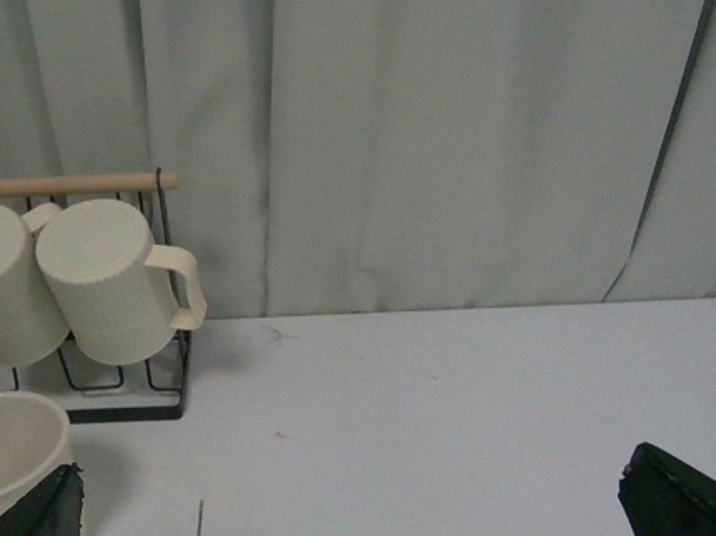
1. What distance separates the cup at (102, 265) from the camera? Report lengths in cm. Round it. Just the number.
42
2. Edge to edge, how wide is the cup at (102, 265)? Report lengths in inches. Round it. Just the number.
3
